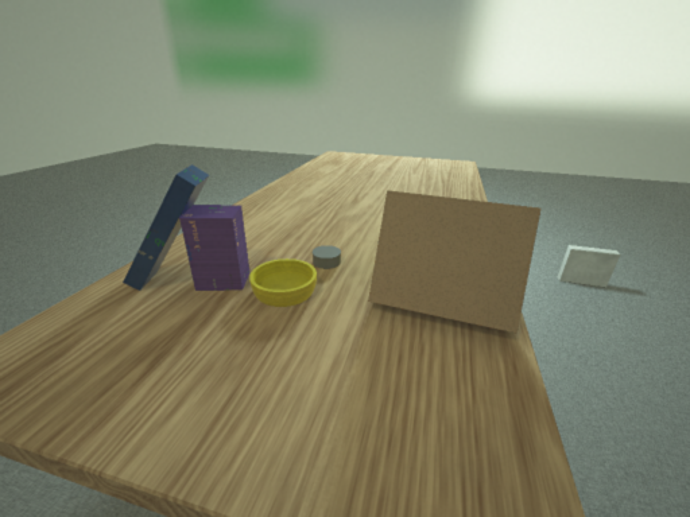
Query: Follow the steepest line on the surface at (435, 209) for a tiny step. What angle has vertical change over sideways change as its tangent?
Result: ~64°
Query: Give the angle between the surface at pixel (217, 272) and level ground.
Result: ~90°
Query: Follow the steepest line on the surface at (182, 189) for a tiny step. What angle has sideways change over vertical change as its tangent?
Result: ~0°
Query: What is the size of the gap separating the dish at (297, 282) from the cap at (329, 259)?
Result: ~33 millimeters
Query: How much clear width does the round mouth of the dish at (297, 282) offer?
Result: ~79 millimeters
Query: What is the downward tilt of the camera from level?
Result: ~28°
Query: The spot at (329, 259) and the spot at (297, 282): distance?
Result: ~66 millimeters
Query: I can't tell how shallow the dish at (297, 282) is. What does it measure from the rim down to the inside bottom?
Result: ~21 millimeters
